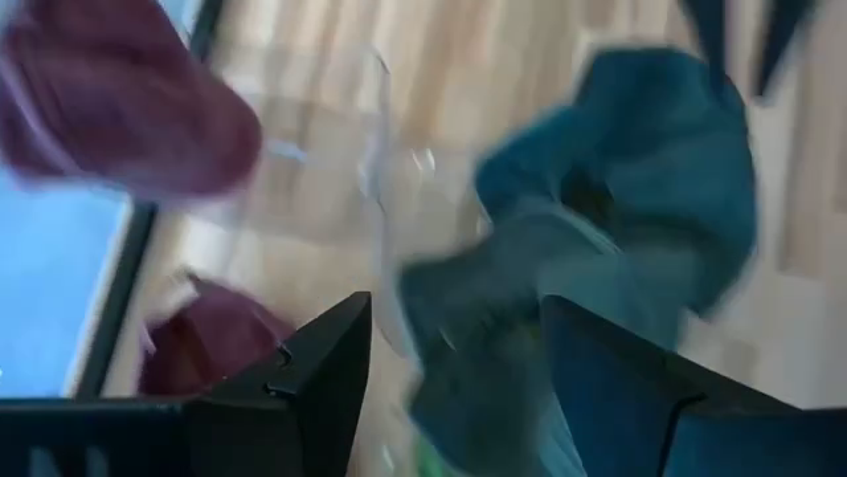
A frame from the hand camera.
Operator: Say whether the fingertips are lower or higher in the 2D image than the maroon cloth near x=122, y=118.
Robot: lower
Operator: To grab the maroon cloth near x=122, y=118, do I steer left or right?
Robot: left
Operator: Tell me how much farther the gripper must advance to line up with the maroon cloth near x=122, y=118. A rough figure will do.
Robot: 24cm
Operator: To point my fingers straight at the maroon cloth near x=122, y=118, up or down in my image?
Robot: up
